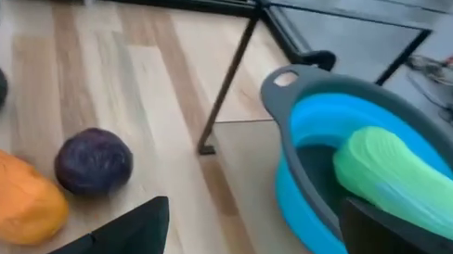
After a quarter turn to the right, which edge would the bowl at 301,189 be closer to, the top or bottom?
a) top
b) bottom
b) bottom
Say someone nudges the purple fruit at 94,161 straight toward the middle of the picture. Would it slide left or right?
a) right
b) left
a) right
